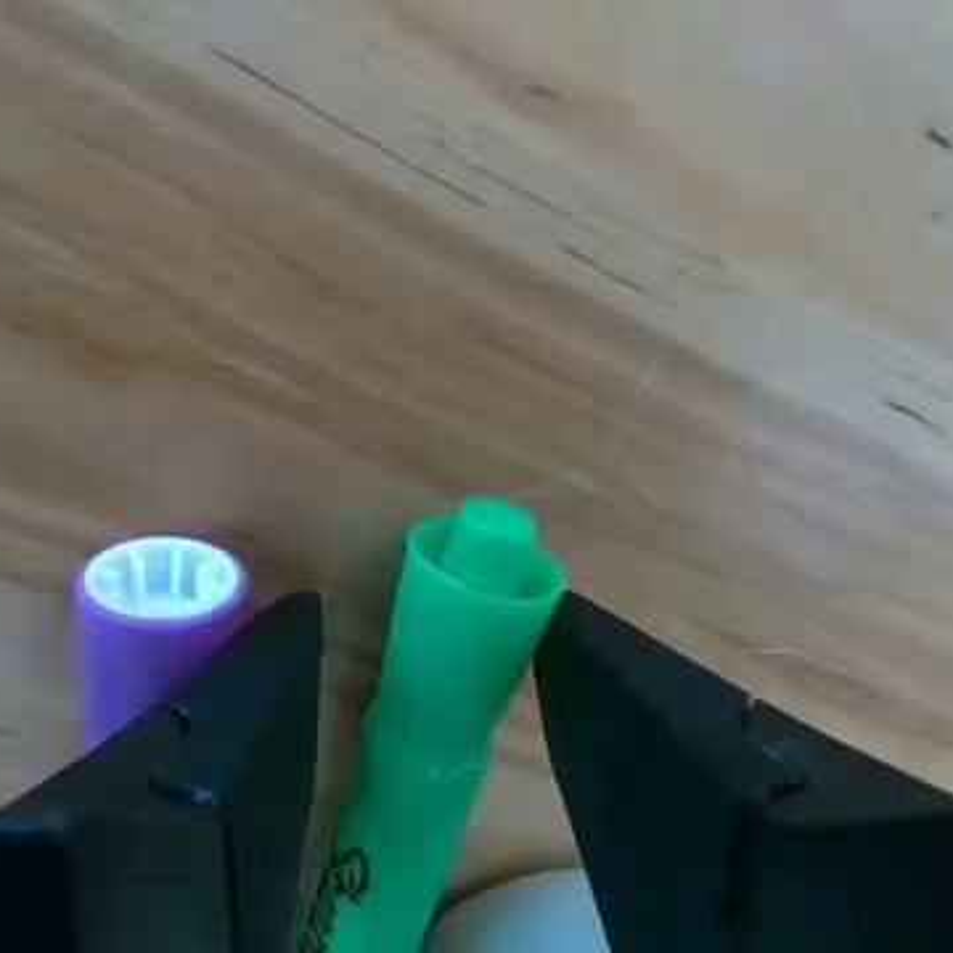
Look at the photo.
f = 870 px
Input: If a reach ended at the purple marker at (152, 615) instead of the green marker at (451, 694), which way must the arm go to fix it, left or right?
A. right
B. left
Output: A. right
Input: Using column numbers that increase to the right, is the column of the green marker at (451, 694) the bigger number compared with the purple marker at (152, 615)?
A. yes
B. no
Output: A. yes
